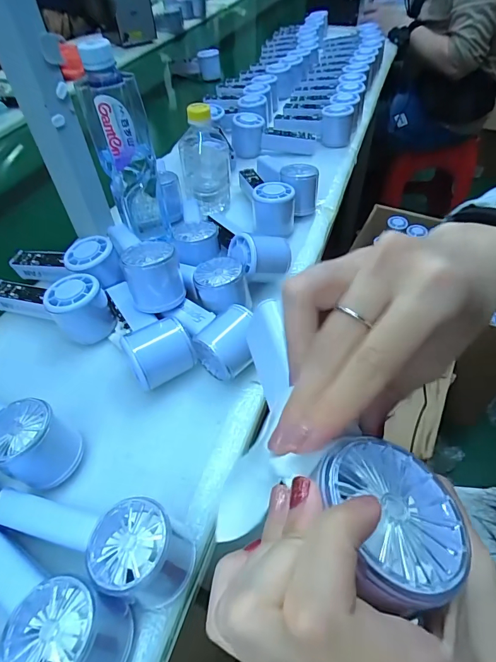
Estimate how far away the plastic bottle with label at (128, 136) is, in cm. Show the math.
Endpoints: (88, 36), (156, 238)
Actual span ≈ 25.5 cm
Span in pixels = √((156 − 88)² + (238 − 36)²) = 213 px
Focal length ≈ 380 px
Distance = focal length × actual span ÷ span in pixels = 380 × 25.5 ÷ 213 = 45.5 cm
